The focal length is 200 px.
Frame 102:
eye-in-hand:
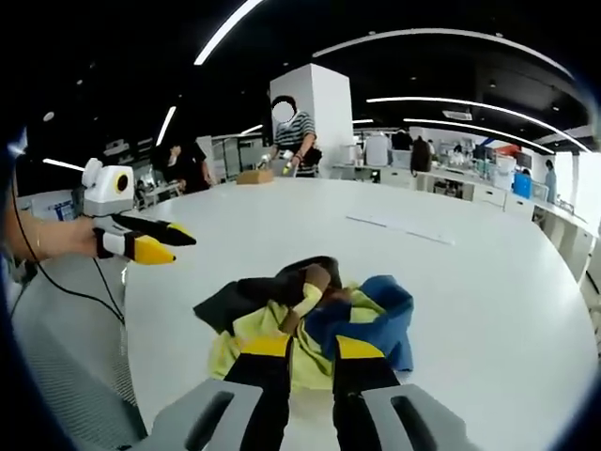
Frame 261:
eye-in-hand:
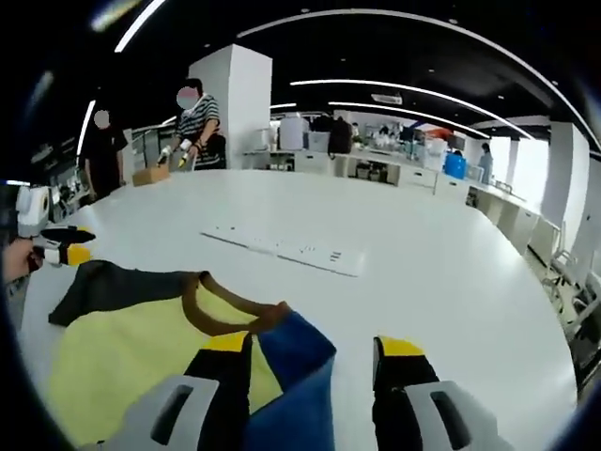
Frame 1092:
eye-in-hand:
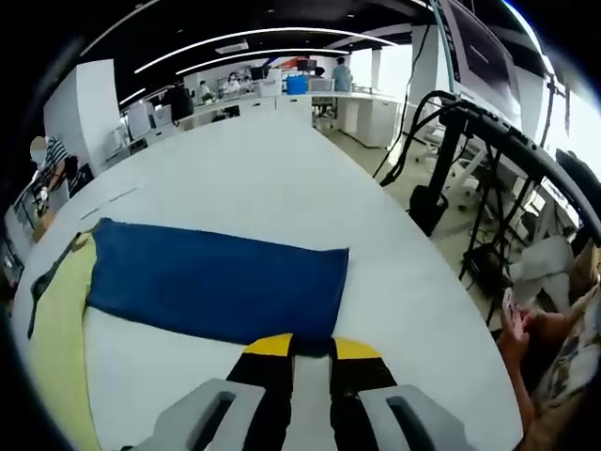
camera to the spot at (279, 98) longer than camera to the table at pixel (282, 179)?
Yes
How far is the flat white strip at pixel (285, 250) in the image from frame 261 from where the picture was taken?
It's about 0.31 meters away.
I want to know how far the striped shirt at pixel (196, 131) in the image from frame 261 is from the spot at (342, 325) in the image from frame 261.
Just about 1.67 meters.
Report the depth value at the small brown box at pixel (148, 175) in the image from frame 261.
0.88 meters.
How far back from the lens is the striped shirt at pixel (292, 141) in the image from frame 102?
About 1.64 meters.
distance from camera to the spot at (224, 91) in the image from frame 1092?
The depth is 3.81 meters.
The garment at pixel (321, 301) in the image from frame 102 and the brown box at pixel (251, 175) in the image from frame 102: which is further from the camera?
Probably the brown box.
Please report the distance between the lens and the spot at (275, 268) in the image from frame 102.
Estimated at 0.33 meters.
